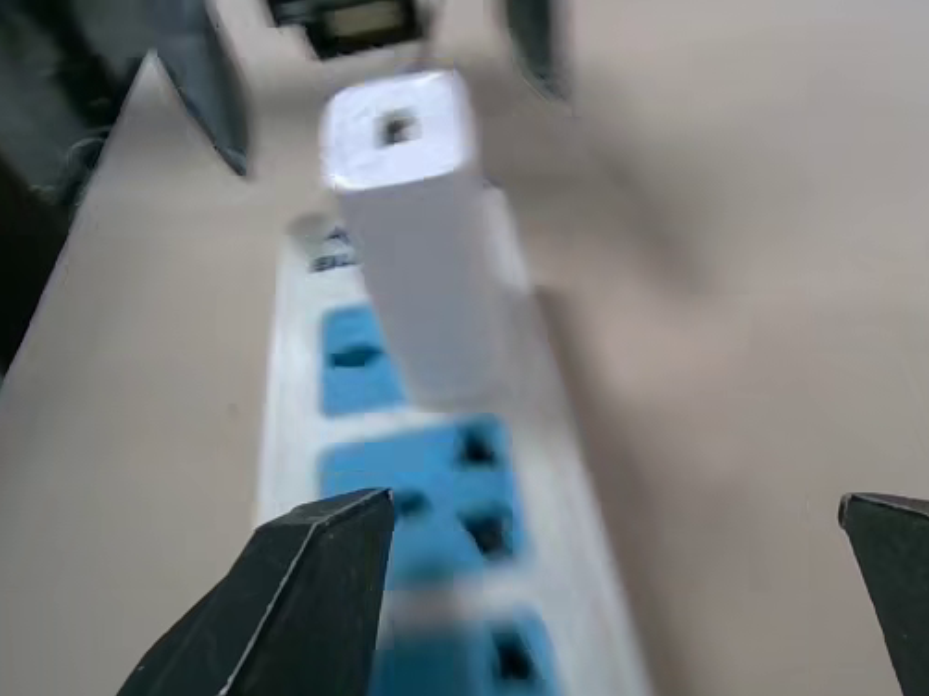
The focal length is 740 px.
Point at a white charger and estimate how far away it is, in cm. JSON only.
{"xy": [400, 165], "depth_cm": 11.3}
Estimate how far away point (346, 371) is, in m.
0.148
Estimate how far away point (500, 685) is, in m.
0.106
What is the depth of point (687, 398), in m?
0.174
